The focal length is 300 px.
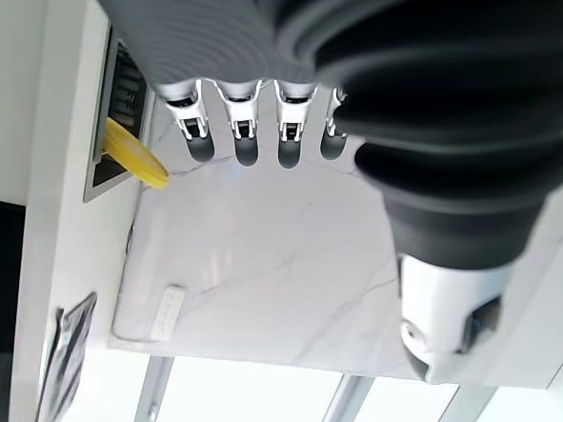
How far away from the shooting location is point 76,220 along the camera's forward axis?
442mm

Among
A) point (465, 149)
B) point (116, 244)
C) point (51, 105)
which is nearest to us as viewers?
point (465, 149)

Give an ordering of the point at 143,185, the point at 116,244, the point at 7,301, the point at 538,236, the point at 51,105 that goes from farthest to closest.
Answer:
the point at 538,236, the point at 143,185, the point at 116,244, the point at 7,301, the point at 51,105

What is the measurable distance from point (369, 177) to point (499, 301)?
115 mm

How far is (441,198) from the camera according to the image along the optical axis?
0.239 feet

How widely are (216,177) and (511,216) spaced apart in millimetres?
865

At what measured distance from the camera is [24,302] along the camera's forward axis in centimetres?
39.1

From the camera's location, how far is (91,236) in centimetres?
52.9

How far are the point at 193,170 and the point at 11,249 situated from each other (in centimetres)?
52.5

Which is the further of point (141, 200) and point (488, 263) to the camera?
point (141, 200)

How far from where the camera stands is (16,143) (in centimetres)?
38.4

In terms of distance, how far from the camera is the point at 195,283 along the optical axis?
3.207 ft

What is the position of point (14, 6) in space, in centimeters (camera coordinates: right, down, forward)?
(-31.0, -23.8, 35.6)

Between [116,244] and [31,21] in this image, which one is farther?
[116,244]

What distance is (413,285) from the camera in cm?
14.4

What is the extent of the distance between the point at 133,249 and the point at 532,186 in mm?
980

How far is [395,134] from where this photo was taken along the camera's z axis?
0.214 ft

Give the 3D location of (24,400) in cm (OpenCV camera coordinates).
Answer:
(-37.3, 27.5, 42.0)

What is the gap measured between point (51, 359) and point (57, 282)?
0.14 meters

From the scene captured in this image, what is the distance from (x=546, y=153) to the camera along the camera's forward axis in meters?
0.06

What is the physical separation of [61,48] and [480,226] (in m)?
0.43

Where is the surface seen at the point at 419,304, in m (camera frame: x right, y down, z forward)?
(0.075, 0.051, 0.156)

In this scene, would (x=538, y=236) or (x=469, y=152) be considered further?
(x=538, y=236)
